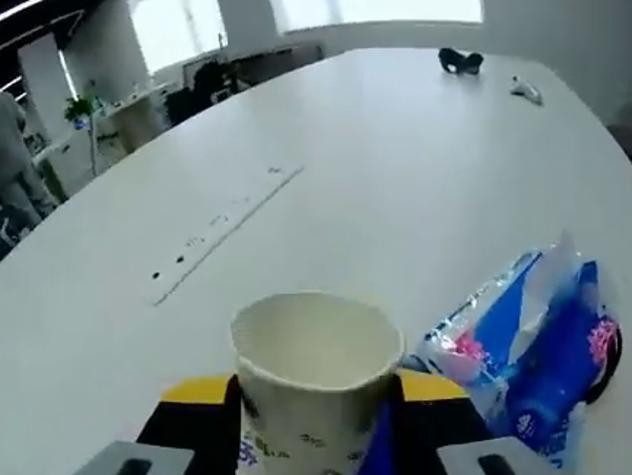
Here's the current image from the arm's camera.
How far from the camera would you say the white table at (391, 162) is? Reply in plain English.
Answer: I'd estimate 0.41 m.
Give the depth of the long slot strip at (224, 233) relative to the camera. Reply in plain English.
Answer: Around 0.35 m.
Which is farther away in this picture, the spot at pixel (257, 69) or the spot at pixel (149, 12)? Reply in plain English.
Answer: The spot at pixel (149, 12).
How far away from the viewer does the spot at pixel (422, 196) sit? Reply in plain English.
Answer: About 0.34 m from the camera.
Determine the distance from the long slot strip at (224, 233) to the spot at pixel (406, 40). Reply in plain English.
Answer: Straight line: 2.24 m.
